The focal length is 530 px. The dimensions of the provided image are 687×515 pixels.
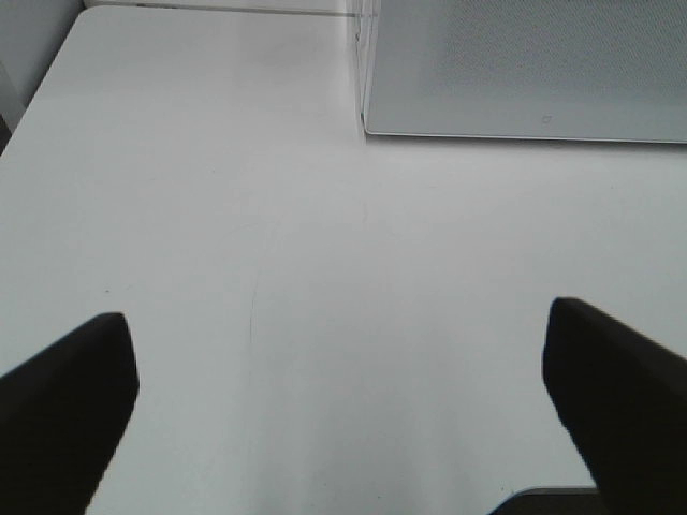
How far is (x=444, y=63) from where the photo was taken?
0.467m

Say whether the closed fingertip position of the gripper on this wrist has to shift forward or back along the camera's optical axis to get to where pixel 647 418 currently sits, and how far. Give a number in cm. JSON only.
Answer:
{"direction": "back", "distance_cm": 3.1}

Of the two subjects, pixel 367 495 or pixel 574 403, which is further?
pixel 367 495

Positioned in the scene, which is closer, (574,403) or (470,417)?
(574,403)

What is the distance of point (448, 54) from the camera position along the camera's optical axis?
461 millimetres

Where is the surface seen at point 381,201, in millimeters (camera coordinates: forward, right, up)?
(493, 37, 31)

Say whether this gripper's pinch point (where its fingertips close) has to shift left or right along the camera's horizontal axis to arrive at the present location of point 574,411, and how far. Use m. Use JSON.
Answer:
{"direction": "right", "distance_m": 0.049}

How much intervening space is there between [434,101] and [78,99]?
0.368 metres

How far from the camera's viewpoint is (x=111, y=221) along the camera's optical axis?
18.12 inches

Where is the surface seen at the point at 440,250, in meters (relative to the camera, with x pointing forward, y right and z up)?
(0.460, 0.086, -0.014)

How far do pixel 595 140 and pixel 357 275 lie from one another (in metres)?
0.294

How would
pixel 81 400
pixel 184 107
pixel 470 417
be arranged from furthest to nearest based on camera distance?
pixel 184 107
pixel 470 417
pixel 81 400

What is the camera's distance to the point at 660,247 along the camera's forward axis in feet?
1.560

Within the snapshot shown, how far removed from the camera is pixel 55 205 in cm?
46.8

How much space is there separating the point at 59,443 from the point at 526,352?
36.9 centimetres

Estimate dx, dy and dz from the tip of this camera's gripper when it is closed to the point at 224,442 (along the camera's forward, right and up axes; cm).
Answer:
(22.9, -7.6, -10.5)

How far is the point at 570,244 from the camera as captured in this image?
0.471m

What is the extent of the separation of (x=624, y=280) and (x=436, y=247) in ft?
0.519

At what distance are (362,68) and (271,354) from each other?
0.964 feet

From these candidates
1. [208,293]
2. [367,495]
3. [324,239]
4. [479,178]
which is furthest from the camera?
[479,178]

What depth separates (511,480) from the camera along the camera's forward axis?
34.5 centimetres

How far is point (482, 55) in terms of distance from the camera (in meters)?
0.461

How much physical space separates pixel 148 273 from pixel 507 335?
0.945ft

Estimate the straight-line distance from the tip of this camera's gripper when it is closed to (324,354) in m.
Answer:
0.278

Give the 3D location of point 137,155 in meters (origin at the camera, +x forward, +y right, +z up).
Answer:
(0.513, -0.196, 0.076)

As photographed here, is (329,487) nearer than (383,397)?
Yes

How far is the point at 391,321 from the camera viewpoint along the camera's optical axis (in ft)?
1.355
